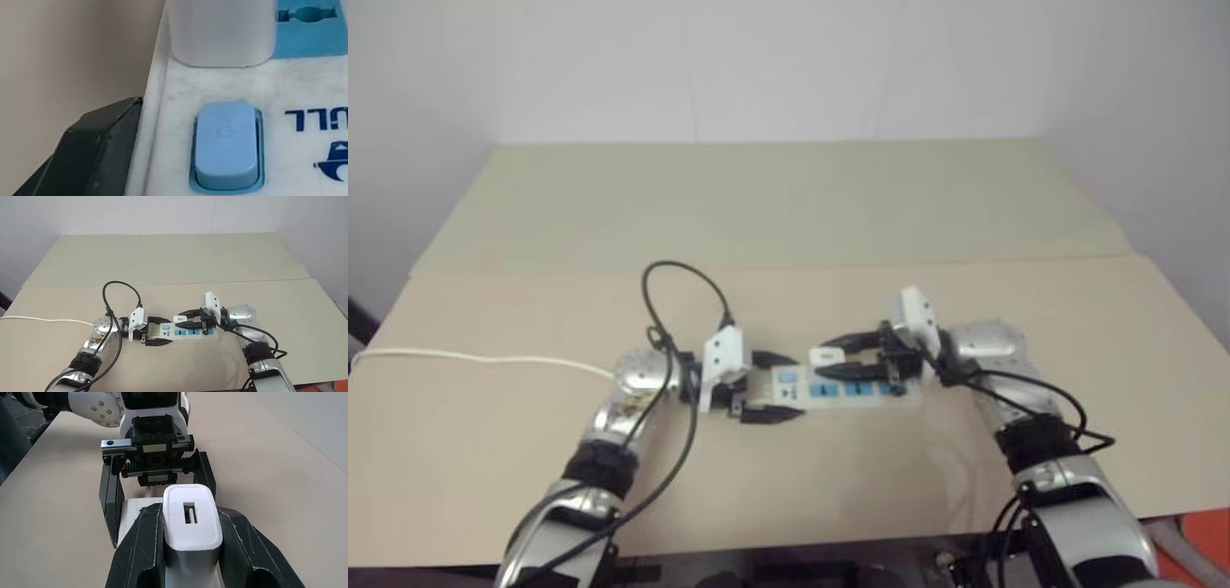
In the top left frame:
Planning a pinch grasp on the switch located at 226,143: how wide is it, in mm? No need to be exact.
Looks like 12 mm.
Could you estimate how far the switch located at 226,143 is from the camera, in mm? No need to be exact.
84 mm.
